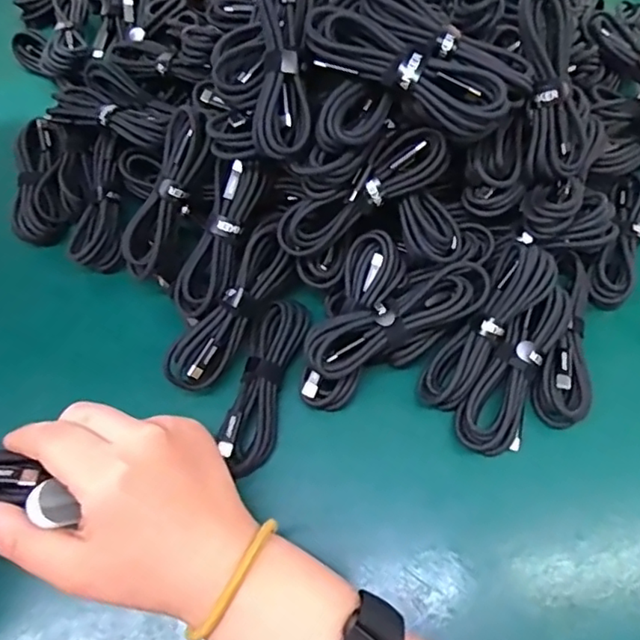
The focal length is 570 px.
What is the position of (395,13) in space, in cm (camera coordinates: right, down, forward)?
(4.4, -17.9, 31.1)

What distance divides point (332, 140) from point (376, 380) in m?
0.15

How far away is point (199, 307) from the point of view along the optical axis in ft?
1.18

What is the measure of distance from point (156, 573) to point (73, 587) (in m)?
0.03

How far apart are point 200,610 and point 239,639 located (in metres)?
0.02

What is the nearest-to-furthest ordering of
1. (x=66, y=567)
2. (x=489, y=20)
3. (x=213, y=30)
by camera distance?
(x=66, y=567) → (x=489, y=20) → (x=213, y=30)

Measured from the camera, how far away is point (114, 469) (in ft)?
0.81

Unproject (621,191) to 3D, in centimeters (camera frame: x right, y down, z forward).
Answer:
(22.6, -9.7, 40.6)

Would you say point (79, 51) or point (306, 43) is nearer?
point (306, 43)

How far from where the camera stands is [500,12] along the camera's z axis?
331mm

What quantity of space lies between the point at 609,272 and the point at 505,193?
108mm

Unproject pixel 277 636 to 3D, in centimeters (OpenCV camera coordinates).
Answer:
(-1.7, 13.0, 25.4)

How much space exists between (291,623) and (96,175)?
323 millimetres

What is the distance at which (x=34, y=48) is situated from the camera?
49.8 cm

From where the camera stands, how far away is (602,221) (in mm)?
346

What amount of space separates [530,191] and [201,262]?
0.22 m

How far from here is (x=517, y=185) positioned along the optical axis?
0.35m

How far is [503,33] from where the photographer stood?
0.35 meters

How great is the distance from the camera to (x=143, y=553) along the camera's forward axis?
0.25m

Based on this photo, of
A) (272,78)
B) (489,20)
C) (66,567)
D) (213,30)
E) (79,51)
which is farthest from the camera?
(79,51)

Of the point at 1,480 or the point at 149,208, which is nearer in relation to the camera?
the point at 1,480

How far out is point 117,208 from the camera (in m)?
0.41

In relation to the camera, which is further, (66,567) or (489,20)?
(489,20)
